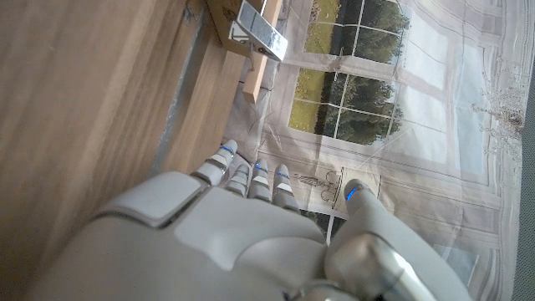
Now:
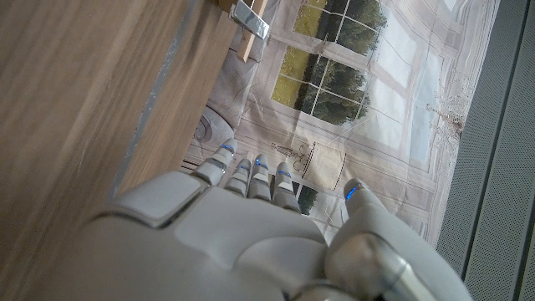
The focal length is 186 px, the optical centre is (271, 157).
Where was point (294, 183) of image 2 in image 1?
[324, 215]
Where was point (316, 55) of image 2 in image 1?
[332, 73]
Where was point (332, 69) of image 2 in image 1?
[352, 85]
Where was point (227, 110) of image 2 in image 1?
[243, 146]
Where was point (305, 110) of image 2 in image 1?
[327, 134]
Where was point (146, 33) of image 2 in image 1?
[136, 108]
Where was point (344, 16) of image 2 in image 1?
[359, 25]
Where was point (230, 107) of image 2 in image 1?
[245, 142]
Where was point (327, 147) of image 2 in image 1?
[357, 171]
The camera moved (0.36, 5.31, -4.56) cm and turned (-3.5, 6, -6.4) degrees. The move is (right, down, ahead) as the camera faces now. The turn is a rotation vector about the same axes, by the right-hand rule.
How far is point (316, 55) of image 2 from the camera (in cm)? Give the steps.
In image 1: (332, 73)
Lens distortion: small, but non-square pixels can throw off triangulation
Depth by eye: about 52.5 cm
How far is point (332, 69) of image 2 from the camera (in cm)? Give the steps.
In image 1: (352, 85)
Lens distortion: small, but non-square pixels can throw off triangulation
Depth by eye: about 52.6 cm
